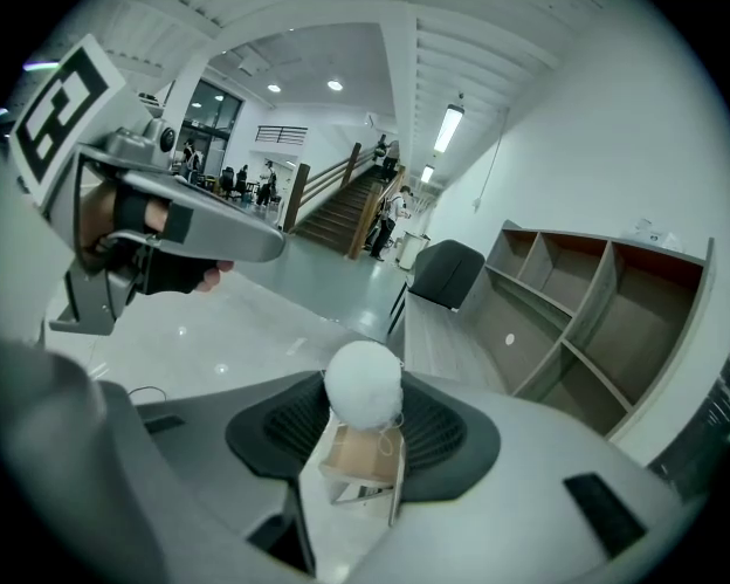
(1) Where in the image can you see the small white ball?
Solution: 365,385
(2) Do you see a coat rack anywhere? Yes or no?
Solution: no
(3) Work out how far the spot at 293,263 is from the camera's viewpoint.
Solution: 1.98 meters
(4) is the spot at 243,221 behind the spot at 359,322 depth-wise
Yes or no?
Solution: no
